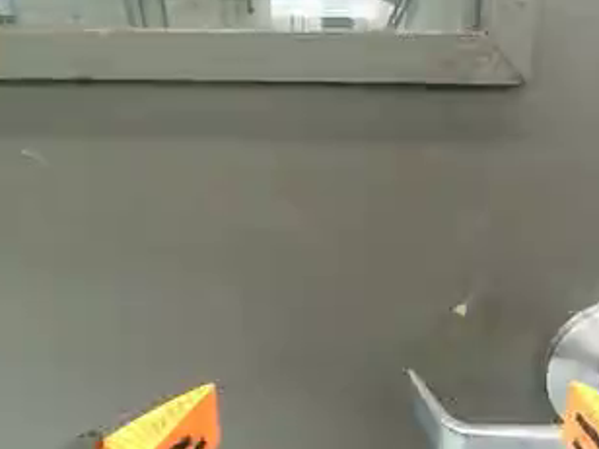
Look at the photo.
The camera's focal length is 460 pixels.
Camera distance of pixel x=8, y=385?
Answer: 31.5 cm
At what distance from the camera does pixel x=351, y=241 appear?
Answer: 23.5 cm
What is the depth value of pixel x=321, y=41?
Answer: 20.3 cm
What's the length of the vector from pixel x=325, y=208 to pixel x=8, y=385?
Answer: 23.9 cm
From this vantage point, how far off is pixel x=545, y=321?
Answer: 22.2 cm
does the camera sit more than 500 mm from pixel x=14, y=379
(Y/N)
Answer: N
